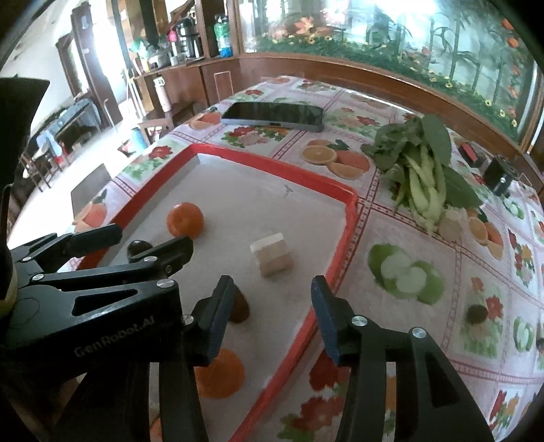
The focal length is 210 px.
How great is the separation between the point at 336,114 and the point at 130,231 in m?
0.359

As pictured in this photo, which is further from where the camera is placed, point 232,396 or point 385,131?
point 385,131

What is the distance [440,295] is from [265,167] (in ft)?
0.703

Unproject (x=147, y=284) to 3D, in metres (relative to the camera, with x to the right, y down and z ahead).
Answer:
(-0.048, 0.022, 0.069)

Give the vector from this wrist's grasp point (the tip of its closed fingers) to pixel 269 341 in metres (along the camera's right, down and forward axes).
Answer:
(-0.002, 0.044, 0.003)

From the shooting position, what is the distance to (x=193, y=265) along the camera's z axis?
0.553 ft

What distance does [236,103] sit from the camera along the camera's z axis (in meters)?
0.332

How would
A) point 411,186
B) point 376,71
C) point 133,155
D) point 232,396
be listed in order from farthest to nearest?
1. point 133,155
2. point 376,71
3. point 411,186
4. point 232,396

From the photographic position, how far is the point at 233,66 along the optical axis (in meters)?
1.000

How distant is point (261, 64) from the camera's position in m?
0.946

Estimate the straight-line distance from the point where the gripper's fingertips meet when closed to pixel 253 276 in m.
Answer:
0.035

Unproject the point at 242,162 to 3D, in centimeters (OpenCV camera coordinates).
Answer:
(-3.0, -7.0, 21.7)

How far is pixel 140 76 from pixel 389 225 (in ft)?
6.417

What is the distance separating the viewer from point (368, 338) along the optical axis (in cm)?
6.5

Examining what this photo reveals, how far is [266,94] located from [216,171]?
25.8cm

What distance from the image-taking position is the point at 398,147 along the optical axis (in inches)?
7.87

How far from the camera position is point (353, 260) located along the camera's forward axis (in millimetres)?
165

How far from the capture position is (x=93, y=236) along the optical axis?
0.123m

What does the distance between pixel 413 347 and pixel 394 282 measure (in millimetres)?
106

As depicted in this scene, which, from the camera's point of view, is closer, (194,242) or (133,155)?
(194,242)

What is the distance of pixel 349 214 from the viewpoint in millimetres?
167

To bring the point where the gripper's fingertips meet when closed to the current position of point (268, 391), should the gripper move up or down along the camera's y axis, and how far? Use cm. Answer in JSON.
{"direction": "down", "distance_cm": 5.9}

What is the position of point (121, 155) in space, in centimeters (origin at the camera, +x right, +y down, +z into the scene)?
(-159.4, -76.6, 172.8)

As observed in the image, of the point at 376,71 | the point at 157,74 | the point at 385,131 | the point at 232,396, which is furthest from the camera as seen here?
the point at 157,74

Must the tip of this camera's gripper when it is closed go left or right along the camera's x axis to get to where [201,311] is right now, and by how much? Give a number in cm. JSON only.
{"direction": "left", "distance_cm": 3.1}

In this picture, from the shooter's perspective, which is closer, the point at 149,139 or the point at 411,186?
the point at 411,186

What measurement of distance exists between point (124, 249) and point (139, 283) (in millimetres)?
150
